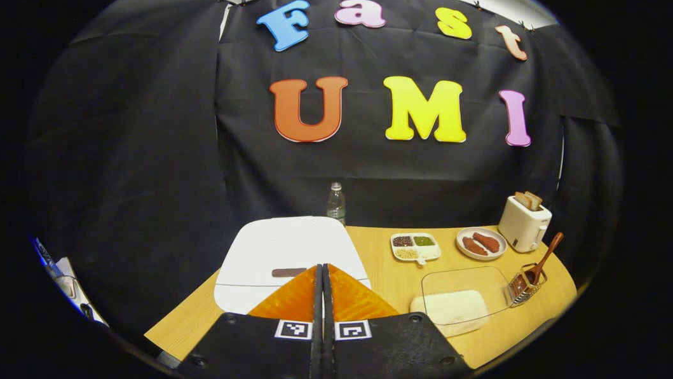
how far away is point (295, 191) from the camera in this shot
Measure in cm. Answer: 80.7 centimeters
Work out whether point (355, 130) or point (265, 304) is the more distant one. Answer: Point (355, 130)
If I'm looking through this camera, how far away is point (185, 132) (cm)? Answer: 57.9 centimeters
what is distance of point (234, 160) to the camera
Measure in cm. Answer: 78.6 centimeters
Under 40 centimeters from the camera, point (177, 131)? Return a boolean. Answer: False
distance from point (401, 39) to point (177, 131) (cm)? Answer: 95.4 centimeters
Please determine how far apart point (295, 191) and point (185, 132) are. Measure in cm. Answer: 52.6 centimeters
